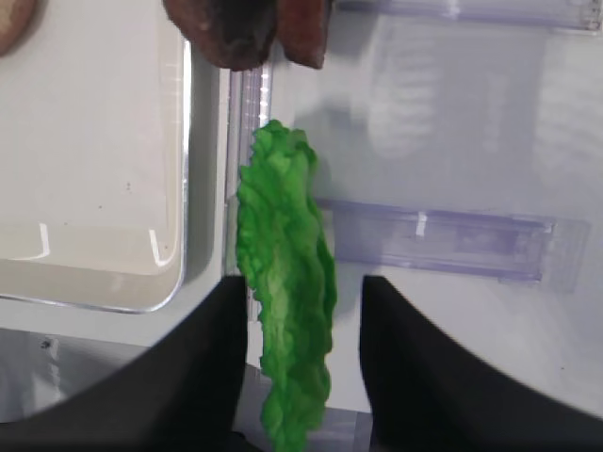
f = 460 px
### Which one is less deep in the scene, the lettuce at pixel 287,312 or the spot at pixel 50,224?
The lettuce at pixel 287,312

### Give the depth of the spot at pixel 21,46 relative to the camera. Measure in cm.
23.0 cm

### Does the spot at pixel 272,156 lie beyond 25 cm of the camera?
Nope

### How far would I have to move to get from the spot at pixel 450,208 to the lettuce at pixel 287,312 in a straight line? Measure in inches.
4.6 in

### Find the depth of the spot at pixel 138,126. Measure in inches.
9.4 in

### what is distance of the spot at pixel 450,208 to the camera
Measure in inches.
9.5 in

